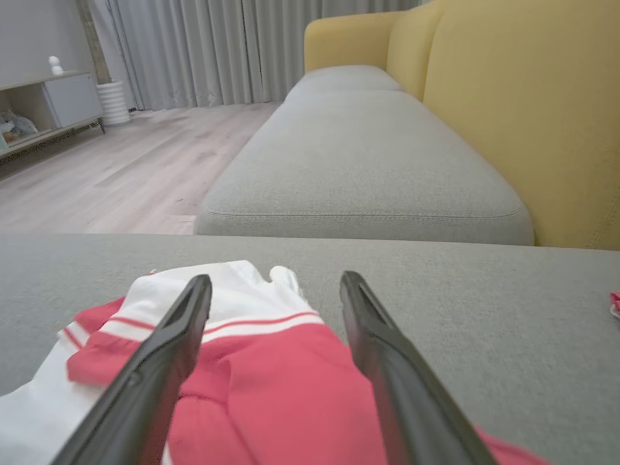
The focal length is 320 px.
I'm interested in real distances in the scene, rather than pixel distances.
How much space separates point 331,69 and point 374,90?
982 mm

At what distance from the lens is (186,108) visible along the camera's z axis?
349.2cm

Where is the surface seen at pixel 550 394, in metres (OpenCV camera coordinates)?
(0.143, 0.096, 0.195)

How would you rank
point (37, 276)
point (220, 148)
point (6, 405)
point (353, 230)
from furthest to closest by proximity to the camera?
point (220, 148) → point (353, 230) → point (37, 276) → point (6, 405)

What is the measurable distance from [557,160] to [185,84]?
12.270 ft

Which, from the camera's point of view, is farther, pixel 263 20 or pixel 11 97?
pixel 263 20

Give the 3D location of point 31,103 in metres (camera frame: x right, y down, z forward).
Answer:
(-1.991, -0.942, 2.093)

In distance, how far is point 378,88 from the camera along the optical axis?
1.479m

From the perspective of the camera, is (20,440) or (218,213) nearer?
(20,440)

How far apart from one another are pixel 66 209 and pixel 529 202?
1699 millimetres

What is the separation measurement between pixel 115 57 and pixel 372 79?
115.86 inches

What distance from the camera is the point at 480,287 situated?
0.941ft

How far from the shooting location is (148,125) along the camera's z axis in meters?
2.875

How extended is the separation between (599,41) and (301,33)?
3256 millimetres

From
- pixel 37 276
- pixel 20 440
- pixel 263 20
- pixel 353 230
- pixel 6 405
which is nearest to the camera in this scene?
pixel 20 440

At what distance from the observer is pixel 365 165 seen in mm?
599

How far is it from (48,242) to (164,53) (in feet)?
12.143

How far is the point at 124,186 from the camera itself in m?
1.569

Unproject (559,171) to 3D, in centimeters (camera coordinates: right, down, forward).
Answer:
(36.3, -8.8, 51.1)

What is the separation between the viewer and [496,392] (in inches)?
7.68

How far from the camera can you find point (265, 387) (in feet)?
0.478

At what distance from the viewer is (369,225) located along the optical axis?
1.671 feet

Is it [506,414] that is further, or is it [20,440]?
[506,414]
